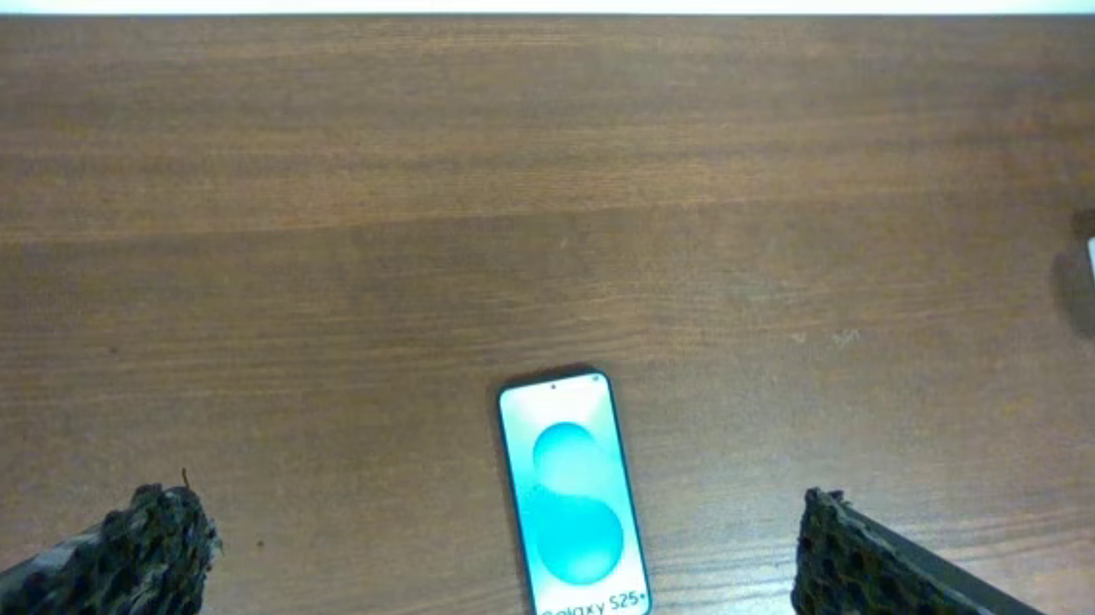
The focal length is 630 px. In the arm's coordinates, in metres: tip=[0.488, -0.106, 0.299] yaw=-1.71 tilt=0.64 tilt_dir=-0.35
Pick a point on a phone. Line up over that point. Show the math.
Phone: at (572, 491)
Going straight down, the gripper lands at: (435, 442)
Offset right in the image ≈ 0.087 m
Offset up in the image ≈ -0.030 m
Image right, in the arm's axes = (cos(yaw), sin(yaw)) = (cos(-1.71), sin(-1.71)) = (-0.139, -0.990)
Image up, in the arm's axes = (-sin(yaw), cos(yaw)) = (0.990, -0.139)
Move = offset right × image right + offset up × image up = 0.087 × (-0.139, -0.990) + (-0.030) × (0.990, -0.139) = (-0.042, -0.082) m
Goal = tip + move = (0.488, -0.106) + (-0.042, -0.082) = (0.446, -0.188) m
Distance to move = √((-0.042)² + (-0.082)²) = 0.092 m
Lined up to begin with (within 0.02 m)? 0.092 ≥ 0.02, so no
